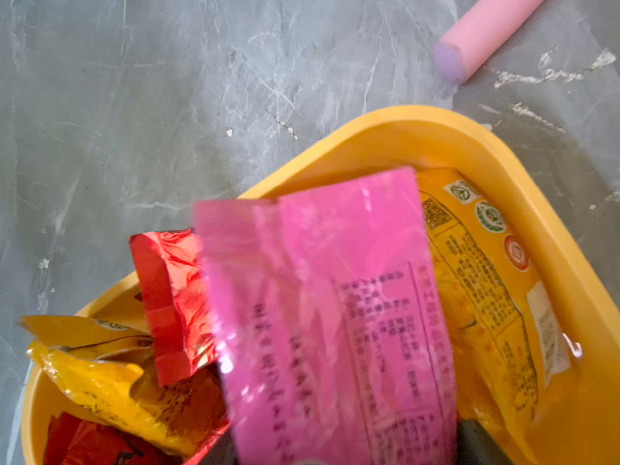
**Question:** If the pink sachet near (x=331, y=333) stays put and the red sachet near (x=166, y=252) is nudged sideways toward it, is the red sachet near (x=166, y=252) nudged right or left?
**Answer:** Right.

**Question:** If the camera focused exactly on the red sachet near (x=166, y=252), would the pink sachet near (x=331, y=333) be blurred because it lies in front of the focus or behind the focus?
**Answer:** In front of the focus.

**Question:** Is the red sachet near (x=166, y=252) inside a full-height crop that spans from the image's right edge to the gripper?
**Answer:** No.

